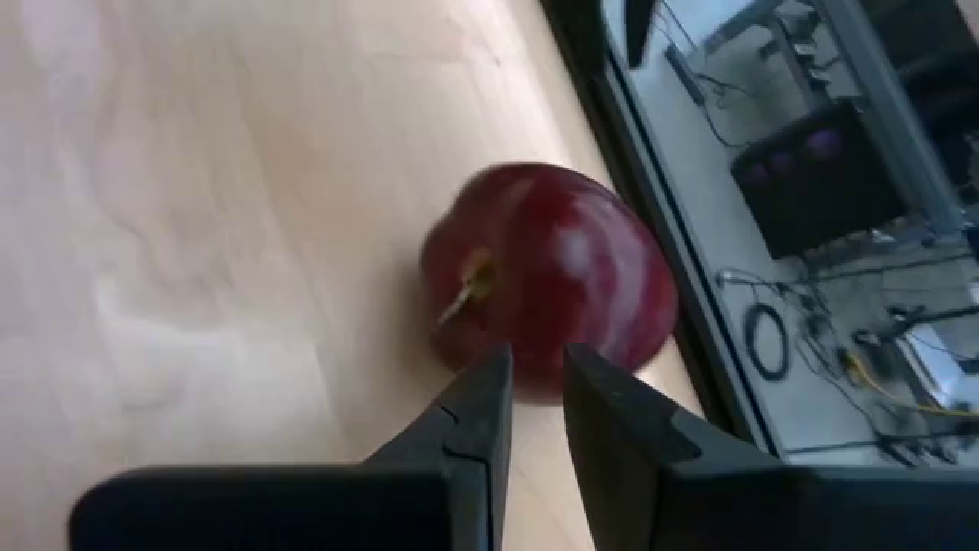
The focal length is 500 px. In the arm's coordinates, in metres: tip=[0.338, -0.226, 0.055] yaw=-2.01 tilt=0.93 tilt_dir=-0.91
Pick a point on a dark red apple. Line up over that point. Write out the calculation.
Dark red apple: at (545, 270)
Spot straight below the gripper: (425, 407)
Error right in the picture ≈ 0.006 m
Error up in the picture ≈ 0.026 m
Picture right, in the arm's axes = (cos(yaw), sin(yaw)) = (cos(-2.01), sin(-2.01)) = (-0.425, -0.905)
Picture up, in the arm's axes = (-sin(yaw), cos(yaw)) = (0.905, -0.425)
Move = error right × picture right + error up × picture up = 0.006 × (-0.425, -0.905) + 0.026 × (0.905, -0.425) = (0.021, -0.016) m
Goal = tip + move = (0.338, -0.226) + (0.021, -0.016) = (0.359, -0.242) m
Length of the move = √(0.021² + (-0.016)²) = 0.026 m
Lined up to begin with (within 0.02 m)? 0.026 ≥ 0.02, so no
